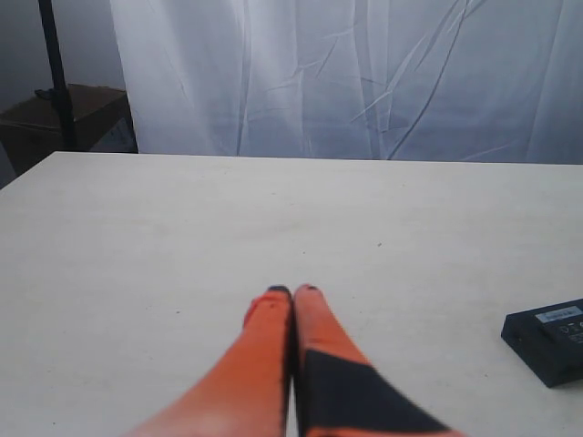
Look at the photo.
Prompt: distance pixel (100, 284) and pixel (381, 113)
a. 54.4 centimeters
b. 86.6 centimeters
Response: a. 54.4 centimeters

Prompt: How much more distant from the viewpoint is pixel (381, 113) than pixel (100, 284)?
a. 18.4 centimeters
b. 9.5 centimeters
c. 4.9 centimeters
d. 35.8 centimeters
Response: d. 35.8 centimeters

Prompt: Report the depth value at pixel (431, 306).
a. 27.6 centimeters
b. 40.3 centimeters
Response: b. 40.3 centimeters

